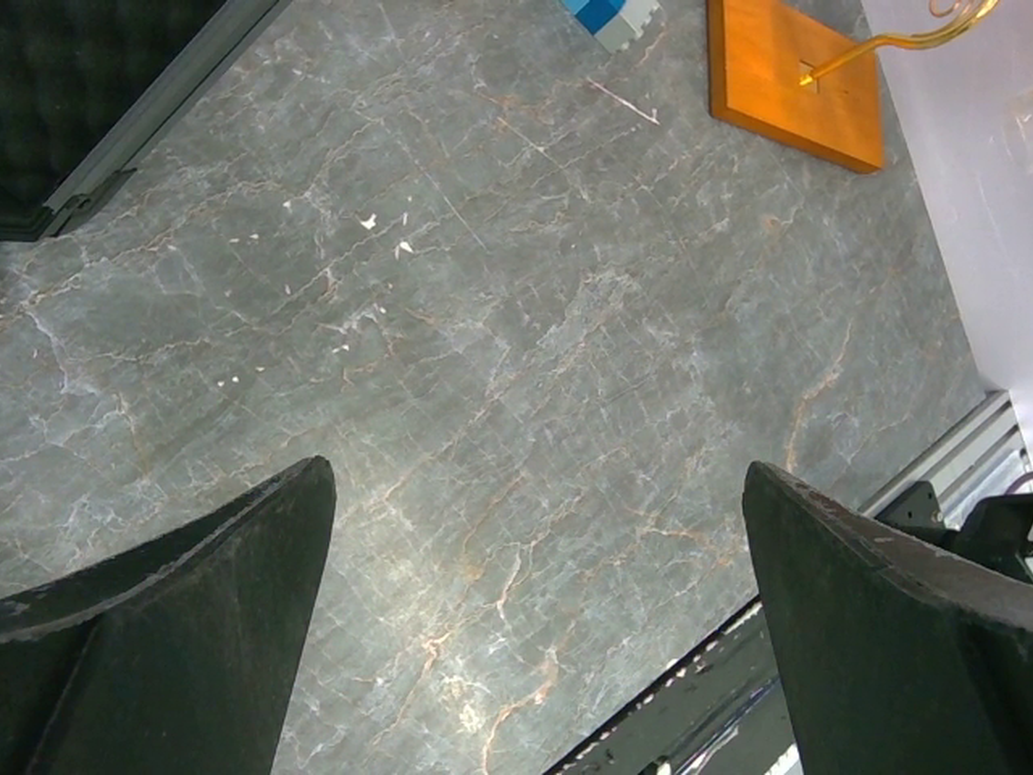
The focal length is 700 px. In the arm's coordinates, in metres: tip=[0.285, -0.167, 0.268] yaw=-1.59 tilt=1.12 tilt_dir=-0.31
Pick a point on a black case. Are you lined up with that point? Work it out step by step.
Black case: at (23, 92)
Where the gripper would land if it went straight down: (296, 493)
Error right in the picture ≈ -0.123 m
Error up in the picture ≈ 0.151 m
Picture right, in the arm's axes = (cos(yaw), sin(yaw)) = (cos(-1.59), sin(-1.59)) = (-0.019, -1.000)
Picture up, in the arm's axes = (-sin(yaw), cos(yaw)) = (1.000, -0.019)
Move = error right × picture right + error up × picture up = -0.123 × (-0.019, -1.000) + 0.151 × (1.000, -0.019) = (0.153, 0.120) m
Goal = tip + move = (0.285, -0.167) + (0.153, 0.120) = (0.438, -0.047) m
Length of the move = √(0.153² + 0.120²) = 0.194 m
Lined up (within 0.02 m)? 0.194 ≥ 0.02, so no
